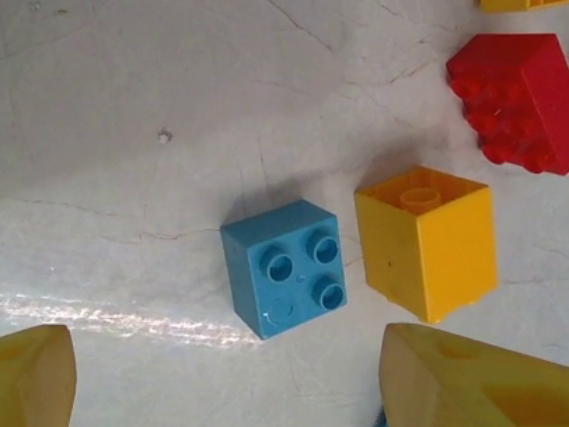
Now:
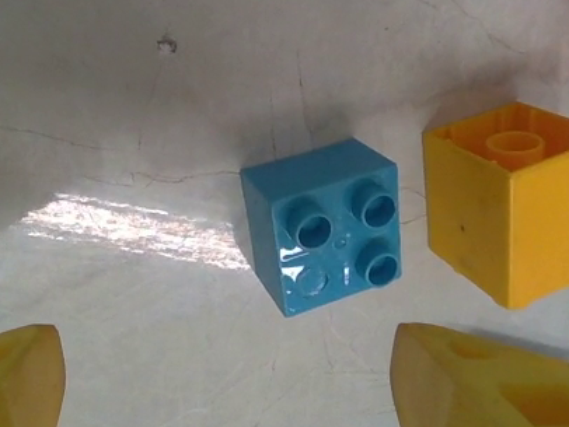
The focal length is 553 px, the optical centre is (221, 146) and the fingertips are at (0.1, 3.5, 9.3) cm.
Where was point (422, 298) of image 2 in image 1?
[365, 326]
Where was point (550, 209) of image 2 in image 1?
[447, 243]
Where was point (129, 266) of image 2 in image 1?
[137, 307]
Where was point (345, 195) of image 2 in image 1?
[301, 240]
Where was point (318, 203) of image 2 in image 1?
[282, 247]
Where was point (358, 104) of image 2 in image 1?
[304, 173]
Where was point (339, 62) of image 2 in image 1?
[289, 142]
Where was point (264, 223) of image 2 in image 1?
[241, 265]
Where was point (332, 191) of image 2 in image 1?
[292, 237]
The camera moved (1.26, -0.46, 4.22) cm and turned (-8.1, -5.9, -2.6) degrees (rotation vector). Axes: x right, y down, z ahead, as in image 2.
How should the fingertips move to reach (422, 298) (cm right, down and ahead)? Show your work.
Match in image 1: (365, 326)
Lens distortion: small
Corrected for the turn = (365, 326) rotated by (8.1, 5.9, 2.6) degrees = (415, 255)
Parallax in y = 255 - 298 = -43 px
Pixels from centre = 255 - 146 = 109 px
Depth = (focal length × move down - pixels from centre × move ahead) / parallax = (553 × (-0.46) - 109 × 4.22) / (-43) = (-254.38 - 459.98) / (-43) = -714.36 / (-43) = 16.6 cm
Right of the camera = (x - centre x) × depth / focal length = (422 - 221) × 16.6 / 553 = 6.0 cm
Down from the camera = (y - centre y) × depth / focal length = (298 - 146) × 16.6 / 553 = 4.6 cm
From the fingertips = (right, down, depth) - fingertips = (6.0, 4.6, 16.6) - (0.1, 3.5, 9.3) = (5.9, 1.1, 7.3) cm
Between the fingers? no
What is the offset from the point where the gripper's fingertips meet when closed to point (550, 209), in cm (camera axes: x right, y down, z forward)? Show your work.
Match in image 1: (447, 243)
Lens distortion: small
Corrected for the turn = (447, 243) rotated by (8.1, 5.9, 2.6) degrees = (509, 178)
Parallax in x = 509 - 550 = -41 px
Pixels from centre = 509 - 221 = 288 px
Depth = (focal length × move right - pixels from centre × move ahead) / parallax = (553 × 1.26 - 288 × 4.22) / (-41) = (696.78 - 1215.36) / (-41) = -518.58 / (-41) = 12.6 cm
Right of the camera = (x - centre x) × depth / focal length = (550 - 221) × 12.6 / 553 = 7.5 cm
Down from the camera = (y - centre y) × depth / focal length = (209 - 146) × 12.6 / 553 = 1.4 cm
From the fingertips = (right, down, depth) - fingertips = (7.5, 1.4, 12.6) - (0.1, 3.5, 9.3) = (7.4, -2.1, 3.3) cm
Between the fingers? no
